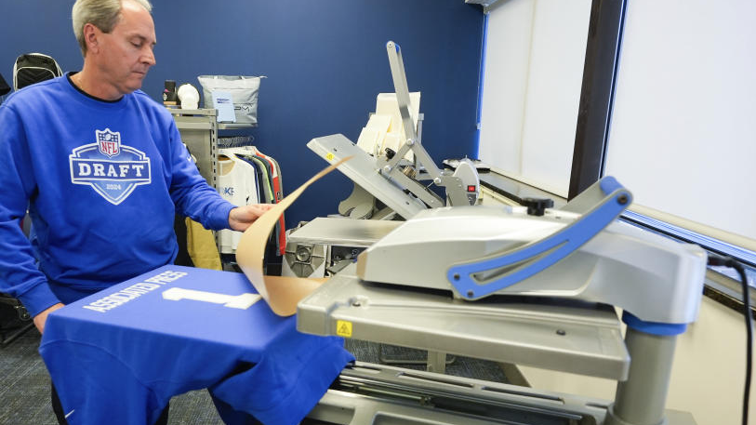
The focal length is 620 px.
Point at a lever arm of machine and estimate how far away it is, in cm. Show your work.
Location: (540, 249)
Endpoints: (458, 294), (630, 193)
Span in pixels = sqrt((630 - 458)^2 + (294 - 193)^2) = 199 px
Actual span ≈ 30.8 cm
Depth = focal length * actual span / span in pixels = 620 * 30.8 / 199 = 96.0 cm
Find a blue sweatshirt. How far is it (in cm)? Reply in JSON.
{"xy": [82, 192], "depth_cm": 162.3}
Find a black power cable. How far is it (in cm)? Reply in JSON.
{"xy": [747, 364], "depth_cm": 107.7}
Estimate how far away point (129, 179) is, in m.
1.695
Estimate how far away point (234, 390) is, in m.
1.041
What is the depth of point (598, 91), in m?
2.777
